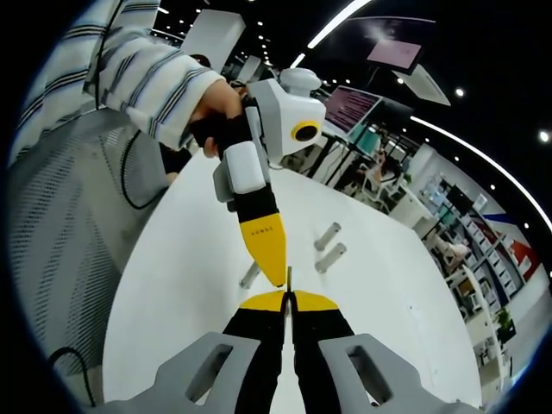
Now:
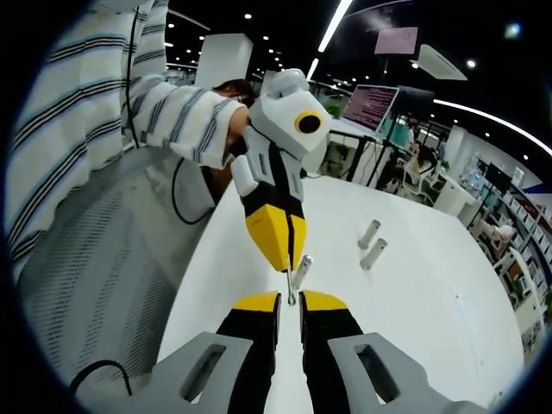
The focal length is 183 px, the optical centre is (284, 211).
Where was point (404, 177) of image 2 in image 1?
[364, 182]
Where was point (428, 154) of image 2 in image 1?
[392, 165]
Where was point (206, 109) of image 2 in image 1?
[177, 72]
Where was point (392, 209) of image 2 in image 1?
[353, 214]
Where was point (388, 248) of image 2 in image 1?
[346, 253]
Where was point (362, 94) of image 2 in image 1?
[342, 95]
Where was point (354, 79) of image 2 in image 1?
[334, 81]
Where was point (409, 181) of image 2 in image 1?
[368, 187]
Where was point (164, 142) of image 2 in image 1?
[122, 105]
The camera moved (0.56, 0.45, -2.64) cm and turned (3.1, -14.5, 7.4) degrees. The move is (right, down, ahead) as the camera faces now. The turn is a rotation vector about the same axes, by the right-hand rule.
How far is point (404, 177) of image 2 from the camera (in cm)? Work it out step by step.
Match in image 1: (364, 182)
Lens distortion: too large to triangulate
Depth ≈ 197.4 cm
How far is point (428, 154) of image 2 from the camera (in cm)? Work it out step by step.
Match in image 1: (392, 165)
Lens distortion: too large to triangulate
Depth ≈ 163.1 cm
